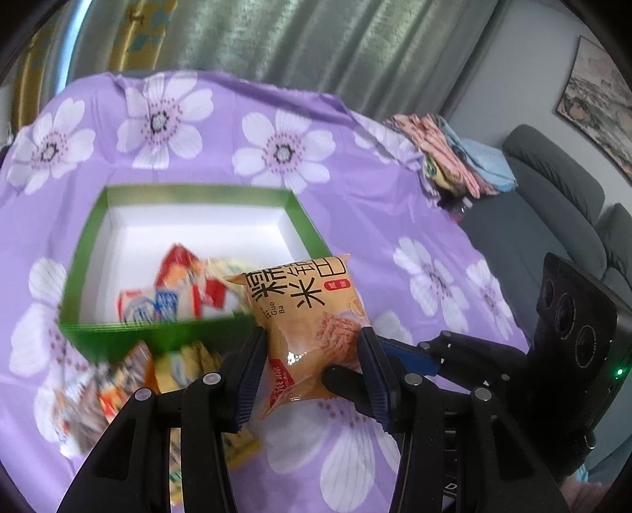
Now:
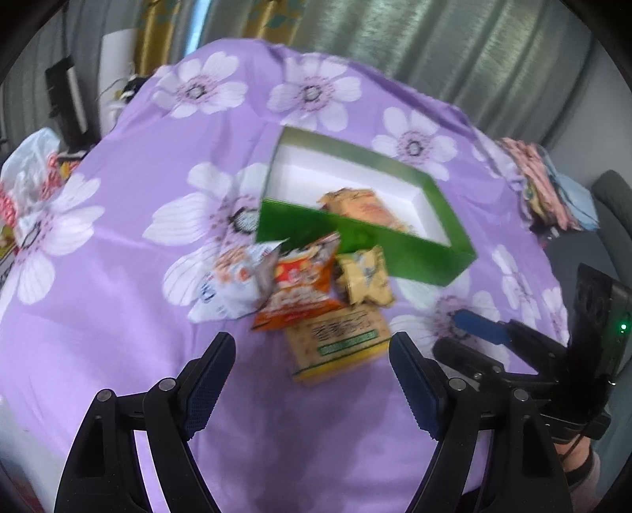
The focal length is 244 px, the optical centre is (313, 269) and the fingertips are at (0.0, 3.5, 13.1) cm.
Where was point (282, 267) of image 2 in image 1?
[102, 400]
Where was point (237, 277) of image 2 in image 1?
[62, 430]
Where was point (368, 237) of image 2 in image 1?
[188, 329]
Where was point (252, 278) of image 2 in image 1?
[71, 432]
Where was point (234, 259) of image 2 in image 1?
[57, 404]
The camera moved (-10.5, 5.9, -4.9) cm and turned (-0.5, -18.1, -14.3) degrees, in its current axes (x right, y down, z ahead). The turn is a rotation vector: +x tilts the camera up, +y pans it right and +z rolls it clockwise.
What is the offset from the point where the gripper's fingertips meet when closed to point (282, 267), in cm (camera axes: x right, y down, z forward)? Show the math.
Match in image 1: (102, 400)
Lens distortion: too large to triangulate
Depth by eye ≈ 20.1 cm
Right of the camera = (x - centre x) * depth / focal length = (282 - 313) * 20.1 / 244 = -2.6 cm
Down from the camera = (y - centre y) * depth / focal length = (267 - 269) * 20.1 / 244 = -0.2 cm
Offset = (right, down, depth) - fingertips = (-2.6, -0.2, 20.1) - (0.0, 3.5, 13.1) = (-2.6, -3.7, 7.0) cm
Between the fingers? no
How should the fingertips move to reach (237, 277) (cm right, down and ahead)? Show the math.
Match in image 1: (62, 430)
Lens distortion: too large to triangulate
Depth by eye ≈ 16.5 cm
Right of the camera ≈ -5.3 cm
Down from the camera ≈ 0.5 cm
Offset = (right, down, depth) - fingertips = (-5.3, 0.5, 16.5) - (0.0, 3.5, 13.1) = (-5.3, -3.0, 3.4) cm
Between the fingers? no
